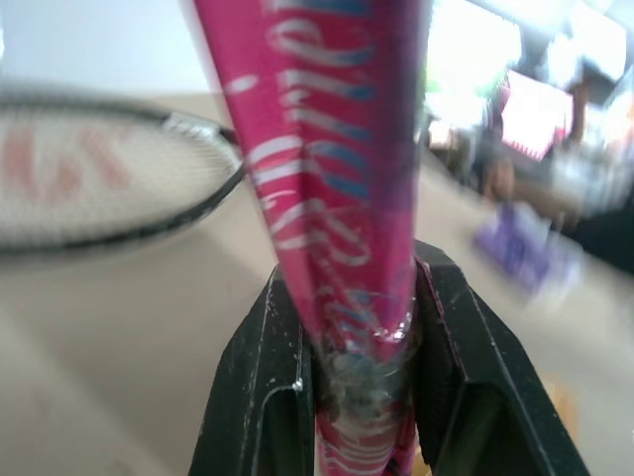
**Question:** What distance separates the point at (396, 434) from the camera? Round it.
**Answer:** 3 inches

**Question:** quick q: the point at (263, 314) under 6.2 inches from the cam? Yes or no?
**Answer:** Yes

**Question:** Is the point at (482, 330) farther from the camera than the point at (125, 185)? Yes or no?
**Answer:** No

